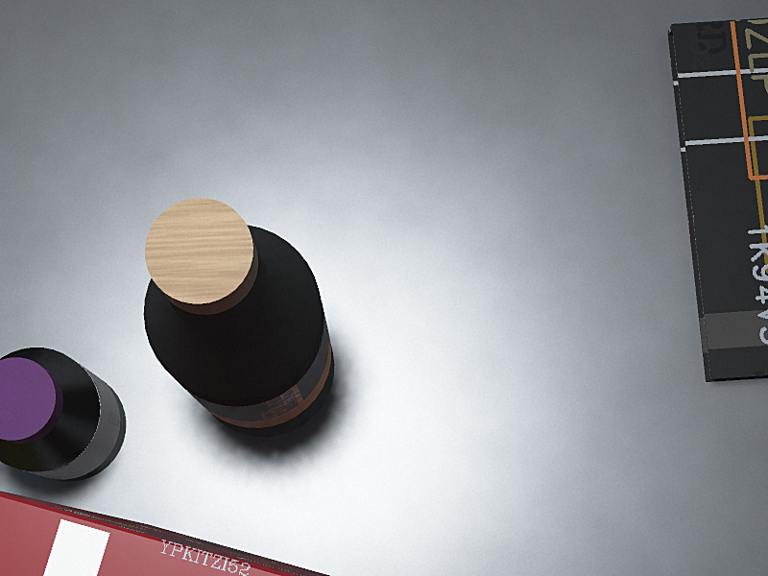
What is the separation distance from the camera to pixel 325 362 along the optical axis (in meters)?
0.566

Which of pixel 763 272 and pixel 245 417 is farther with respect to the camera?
pixel 763 272

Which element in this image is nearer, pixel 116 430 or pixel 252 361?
pixel 252 361

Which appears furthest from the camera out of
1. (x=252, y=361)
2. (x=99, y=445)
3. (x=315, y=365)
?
(x=99, y=445)

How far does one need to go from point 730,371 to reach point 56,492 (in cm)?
28.9

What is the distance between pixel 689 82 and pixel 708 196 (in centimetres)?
5.2

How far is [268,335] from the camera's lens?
46.9 cm

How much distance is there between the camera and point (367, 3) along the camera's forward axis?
26.27 inches

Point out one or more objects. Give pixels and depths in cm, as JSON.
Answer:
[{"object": "bottle", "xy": [236, 319], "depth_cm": 44.0}]

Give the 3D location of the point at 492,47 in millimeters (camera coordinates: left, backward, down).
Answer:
(-49, -663, -108)

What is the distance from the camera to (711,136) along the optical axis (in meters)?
0.644

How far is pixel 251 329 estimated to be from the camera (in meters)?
0.460

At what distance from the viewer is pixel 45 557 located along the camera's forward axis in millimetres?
340

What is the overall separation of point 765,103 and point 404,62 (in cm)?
15.9

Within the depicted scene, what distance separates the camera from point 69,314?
0.640 m

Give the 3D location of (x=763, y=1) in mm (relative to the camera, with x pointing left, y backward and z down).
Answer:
(-171, -668, -129)

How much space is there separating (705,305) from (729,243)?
1.16 inches

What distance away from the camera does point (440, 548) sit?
24.44 inches
